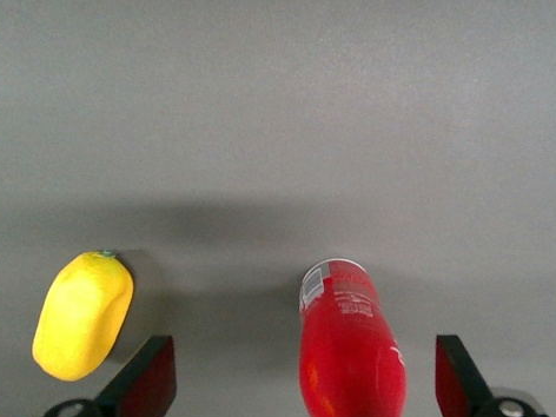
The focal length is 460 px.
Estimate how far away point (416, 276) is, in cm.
32.0
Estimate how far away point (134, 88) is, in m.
0.287
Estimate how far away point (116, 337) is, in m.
0.300
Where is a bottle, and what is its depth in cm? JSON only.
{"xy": [352, 374], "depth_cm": 18.8}
